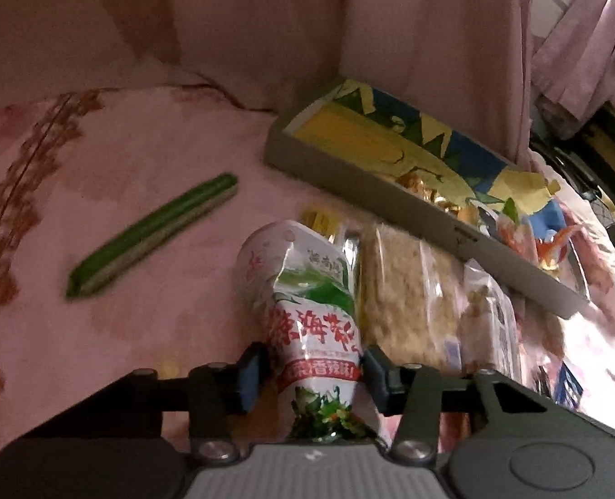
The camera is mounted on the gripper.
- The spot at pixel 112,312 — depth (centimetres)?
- ~14.9 centimetres
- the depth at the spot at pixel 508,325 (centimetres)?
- ~19.7 centimetres
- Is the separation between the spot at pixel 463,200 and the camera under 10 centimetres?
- no
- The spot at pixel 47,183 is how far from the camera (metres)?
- ~0.178 metres
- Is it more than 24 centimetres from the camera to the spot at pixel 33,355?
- no
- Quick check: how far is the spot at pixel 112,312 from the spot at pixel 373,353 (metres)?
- ~0.129 metres
